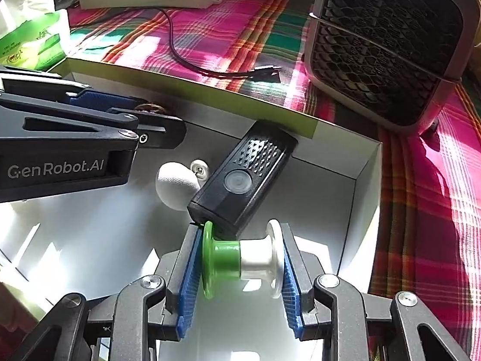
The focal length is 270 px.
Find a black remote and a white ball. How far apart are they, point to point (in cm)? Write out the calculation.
Black remote: at (234, 191), depth ≈ 12.1 cm
White ball: at (176, 183), depth ≈ 12.3 cm
Difference across the image ≈ 2.7 cm
Depth difference = 12.3 − 12.1 = 0.2 cm
Distance = √(difference across the image² + depth difference²) = √(2.7² + 0.2²) = 2.7 cm
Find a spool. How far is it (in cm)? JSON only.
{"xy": [251, 259], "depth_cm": 9.9}
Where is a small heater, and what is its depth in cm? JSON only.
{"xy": [392, 28], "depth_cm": 12.9}
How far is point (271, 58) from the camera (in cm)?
23.6
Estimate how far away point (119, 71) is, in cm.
16.7
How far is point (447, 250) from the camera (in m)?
0.124
